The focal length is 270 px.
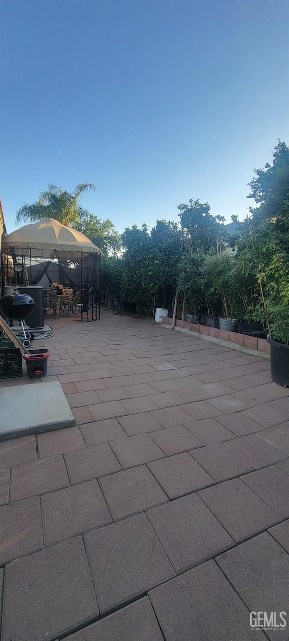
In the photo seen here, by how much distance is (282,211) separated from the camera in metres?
3.18

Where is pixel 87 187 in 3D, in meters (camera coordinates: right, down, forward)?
(-2.86, -6.70, 13.58)

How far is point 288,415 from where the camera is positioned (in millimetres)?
2219

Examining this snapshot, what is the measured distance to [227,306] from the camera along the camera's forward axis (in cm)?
486

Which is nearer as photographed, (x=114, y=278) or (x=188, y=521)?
(x=188, y=521)

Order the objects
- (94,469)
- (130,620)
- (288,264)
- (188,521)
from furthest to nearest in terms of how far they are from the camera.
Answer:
(288,264)
(94,469)
(188,521)
(130,620)

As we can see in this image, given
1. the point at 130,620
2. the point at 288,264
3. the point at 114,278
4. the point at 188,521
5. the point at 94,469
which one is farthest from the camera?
the point at 114,278

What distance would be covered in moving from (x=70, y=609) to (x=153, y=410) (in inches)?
56.6

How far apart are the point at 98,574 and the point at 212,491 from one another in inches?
26.1

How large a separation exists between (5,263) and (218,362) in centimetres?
658

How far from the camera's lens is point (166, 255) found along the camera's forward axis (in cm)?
628

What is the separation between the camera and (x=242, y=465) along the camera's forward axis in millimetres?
1591

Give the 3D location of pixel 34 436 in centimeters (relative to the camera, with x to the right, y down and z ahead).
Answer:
(-76, 80, 186)

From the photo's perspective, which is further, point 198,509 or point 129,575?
point 198,509

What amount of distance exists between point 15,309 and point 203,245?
4032 mm

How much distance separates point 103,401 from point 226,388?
4.10ft

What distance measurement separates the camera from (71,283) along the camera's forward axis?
912 centimetres

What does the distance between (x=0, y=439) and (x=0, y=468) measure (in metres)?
0.29

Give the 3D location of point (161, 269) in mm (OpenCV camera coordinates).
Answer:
(396, -1158, 6141)

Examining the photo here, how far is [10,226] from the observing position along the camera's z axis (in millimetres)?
13250

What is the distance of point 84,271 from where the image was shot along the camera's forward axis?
1003 centimetres

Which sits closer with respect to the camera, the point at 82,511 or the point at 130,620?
the point at 130,620

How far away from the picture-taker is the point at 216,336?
4.85 metres
